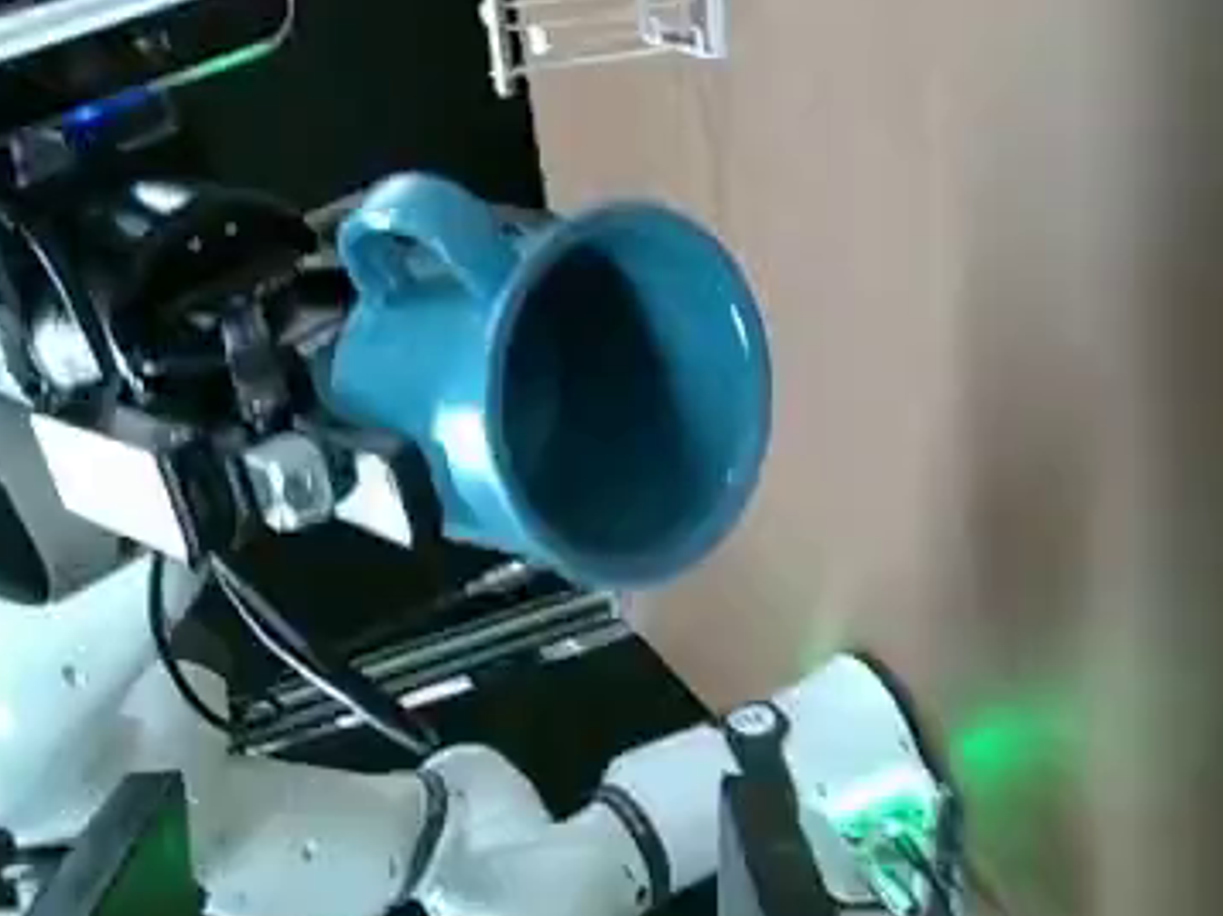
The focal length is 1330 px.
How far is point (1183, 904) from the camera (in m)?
0.800
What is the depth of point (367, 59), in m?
1.628
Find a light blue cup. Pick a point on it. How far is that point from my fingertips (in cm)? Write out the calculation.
Where the fingertips would meet: at (458, 814), depth ~ 15.6 cm
Light blue cup: at (575, 364), depth ~ 31.1 cm
Forward = object depth - fingertip depth = 31.1 - 15.6 = 15.5 cm
Right of the fingertips ~ 1.9 cm
Down from the fingertips ~ -5.2 cm
Straight-line distance = sqrt(forward**2 + right**2 + down**2) = sqrt(15.5**2 + 1.9**2 + (-5.2)**2) = 16.5 cm
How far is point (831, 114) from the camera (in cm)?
95.7
